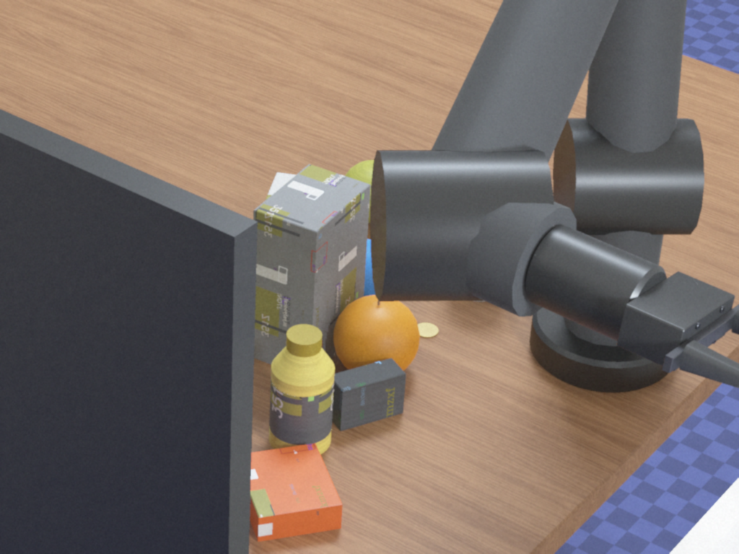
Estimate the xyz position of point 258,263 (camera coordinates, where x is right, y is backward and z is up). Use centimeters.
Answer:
(-9.9, -182.1, 1.2)

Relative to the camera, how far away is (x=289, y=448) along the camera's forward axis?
68.17 inches

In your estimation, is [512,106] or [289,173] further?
[289,173]

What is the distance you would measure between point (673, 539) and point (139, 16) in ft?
3.55

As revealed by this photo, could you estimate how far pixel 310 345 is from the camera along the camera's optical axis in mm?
1713

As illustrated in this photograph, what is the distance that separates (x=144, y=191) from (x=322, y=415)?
2.118 feet

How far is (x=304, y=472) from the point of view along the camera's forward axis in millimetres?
1706

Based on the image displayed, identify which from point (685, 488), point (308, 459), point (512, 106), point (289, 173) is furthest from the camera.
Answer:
point (685, 488)

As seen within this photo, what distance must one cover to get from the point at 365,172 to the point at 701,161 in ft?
1.33

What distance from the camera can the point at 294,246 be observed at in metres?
1.79

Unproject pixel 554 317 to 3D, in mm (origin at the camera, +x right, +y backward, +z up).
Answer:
(172, -1901, -37)

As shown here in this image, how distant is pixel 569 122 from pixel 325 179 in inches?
8.92

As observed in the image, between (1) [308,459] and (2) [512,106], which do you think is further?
(1) [308,459]

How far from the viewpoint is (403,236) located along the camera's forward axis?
4.435 ft

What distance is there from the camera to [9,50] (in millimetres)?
2351

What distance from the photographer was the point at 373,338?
1.82 m

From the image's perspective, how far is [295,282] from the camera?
1.81 m
